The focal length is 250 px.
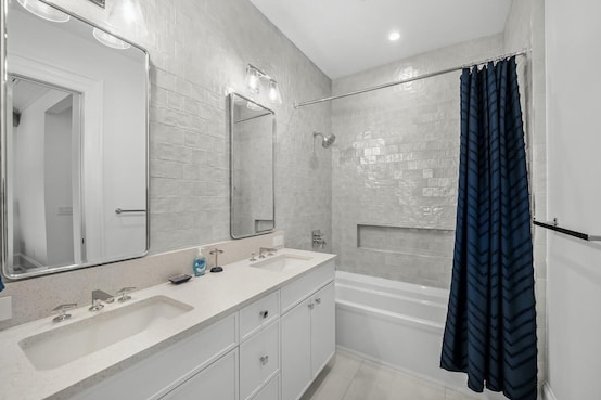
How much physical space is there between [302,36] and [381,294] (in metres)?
2.48

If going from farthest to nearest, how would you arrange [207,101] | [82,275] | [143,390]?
[207,101], [82,275], [143,390]

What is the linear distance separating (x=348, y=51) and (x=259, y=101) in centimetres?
122

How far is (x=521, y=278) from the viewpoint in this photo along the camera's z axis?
1.36 m

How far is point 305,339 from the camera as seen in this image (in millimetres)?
1523

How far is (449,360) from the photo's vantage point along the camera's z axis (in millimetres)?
1571

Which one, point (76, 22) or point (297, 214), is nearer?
point (76, 22)

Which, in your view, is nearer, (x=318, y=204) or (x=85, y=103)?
(x=85, y=103)

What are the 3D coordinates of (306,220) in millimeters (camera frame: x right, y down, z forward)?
(67, 220, 2598)

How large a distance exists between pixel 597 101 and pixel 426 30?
5.74ft

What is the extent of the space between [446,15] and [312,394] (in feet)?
10.0

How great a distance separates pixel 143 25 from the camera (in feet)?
4.22

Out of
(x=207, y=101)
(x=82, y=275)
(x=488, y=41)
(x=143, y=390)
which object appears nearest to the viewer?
(x=143, y=390)

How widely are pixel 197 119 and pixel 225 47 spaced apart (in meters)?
0.60

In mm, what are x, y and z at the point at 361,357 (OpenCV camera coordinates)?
(510, 1304, 2025)

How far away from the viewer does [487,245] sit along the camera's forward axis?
1.49 meters

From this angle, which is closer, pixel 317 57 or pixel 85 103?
pixel 85 103

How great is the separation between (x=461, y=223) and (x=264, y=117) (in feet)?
5.34

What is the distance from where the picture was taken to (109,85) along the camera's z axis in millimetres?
1191

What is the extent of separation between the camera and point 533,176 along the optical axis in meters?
1.49

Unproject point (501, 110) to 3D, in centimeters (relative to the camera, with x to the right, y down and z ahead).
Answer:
(121, -54, 152)

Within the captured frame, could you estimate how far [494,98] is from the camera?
61.2 inches

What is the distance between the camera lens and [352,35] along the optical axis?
2347 mm
